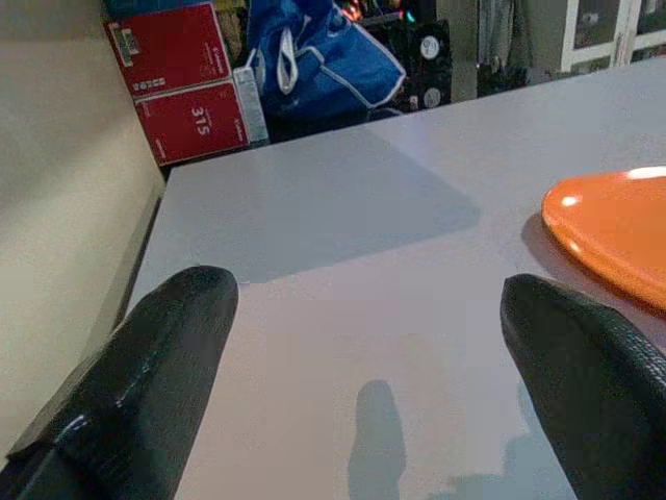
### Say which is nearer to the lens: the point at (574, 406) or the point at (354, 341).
the point at (574, 406)

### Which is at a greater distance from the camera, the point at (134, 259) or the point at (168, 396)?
the point at (134, 259)

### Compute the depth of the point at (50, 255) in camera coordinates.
12.4 in

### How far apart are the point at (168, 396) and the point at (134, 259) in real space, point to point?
18.0 in

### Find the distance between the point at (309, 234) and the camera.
14.9 in

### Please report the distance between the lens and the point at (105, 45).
23.1 in

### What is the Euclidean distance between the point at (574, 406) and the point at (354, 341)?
7.0 in

